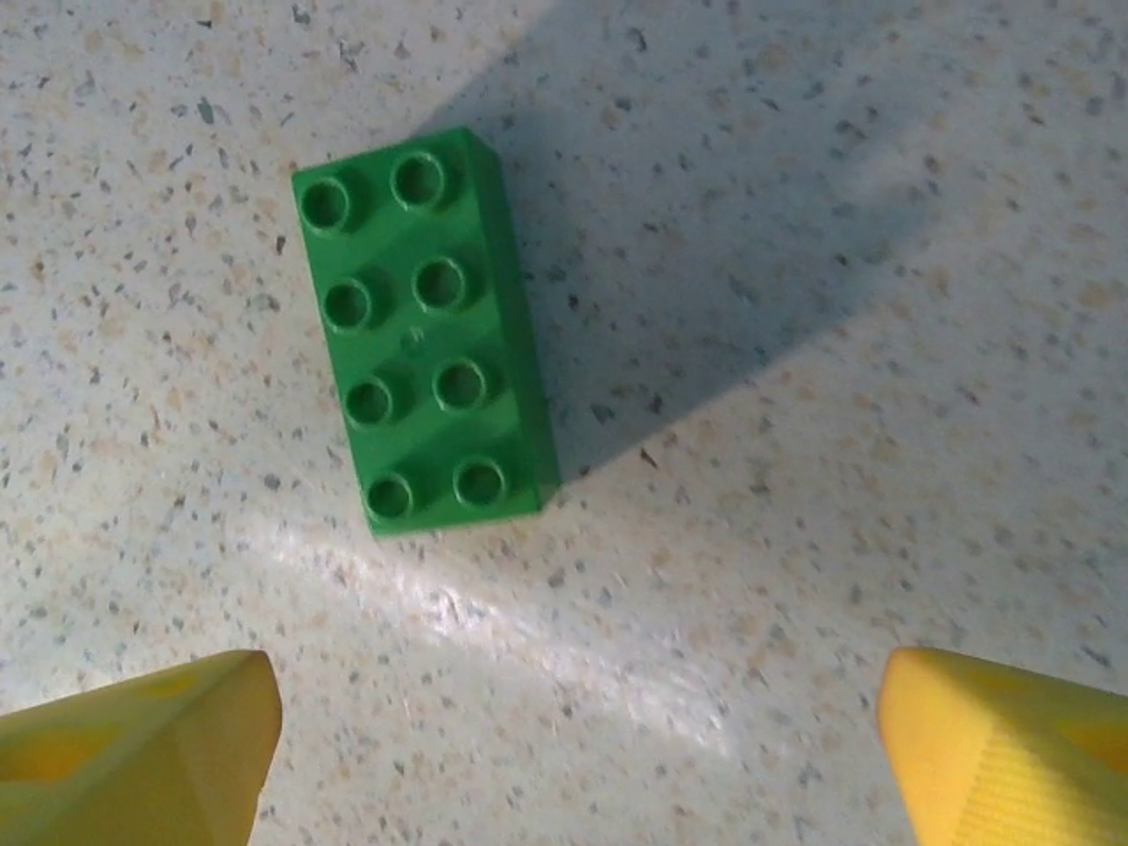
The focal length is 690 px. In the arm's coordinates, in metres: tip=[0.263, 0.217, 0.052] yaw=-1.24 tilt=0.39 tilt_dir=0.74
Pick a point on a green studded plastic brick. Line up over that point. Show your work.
Green studded plastic brick: pixel (425, 337)
Going straight down, the gripper lands at: (610, 587)
Error right in the image ≈ -0.028 m
Error up in the image ≈ 0.048 m
Image right, in the arm's axes = (cos(yaw), sin(yaw)) = (cos(-1.24), sin(-1.24)) = (0.325, -0.946)
Image up, in the arm's axes = (-sin(yaw), cos(yaw)) = (0.946, 0.325)
Move = error right × image right + error up × image up = -0.028 × (0.325, -0.946) + 0.048 × (0.946, 0.325) = (0.036, 0.042) m
Target = tip + move = (0.263, 0.217) + (0.036, 0.042) = (0.299, 0.259) m
Distance to move = √(0.036² + 0.042²) = 0.055 m
Lined up before the move (within 0.02 m)? 0.055 ≥ 0.02, so no
